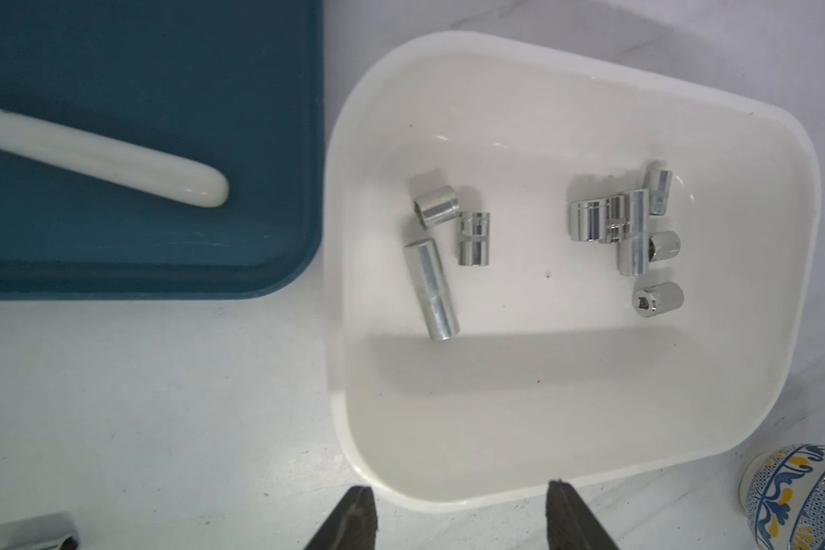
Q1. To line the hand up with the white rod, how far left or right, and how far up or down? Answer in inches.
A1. left 5.1; up 2.9

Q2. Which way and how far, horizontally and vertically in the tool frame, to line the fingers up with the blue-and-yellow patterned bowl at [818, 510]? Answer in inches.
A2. right 12.3; down 7.8

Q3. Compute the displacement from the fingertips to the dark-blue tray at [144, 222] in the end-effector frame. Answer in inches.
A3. left 4.8; up 1.8; forward 3.1

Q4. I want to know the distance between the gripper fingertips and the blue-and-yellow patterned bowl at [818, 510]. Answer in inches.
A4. 15.4

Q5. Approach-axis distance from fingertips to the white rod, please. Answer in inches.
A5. 2.8

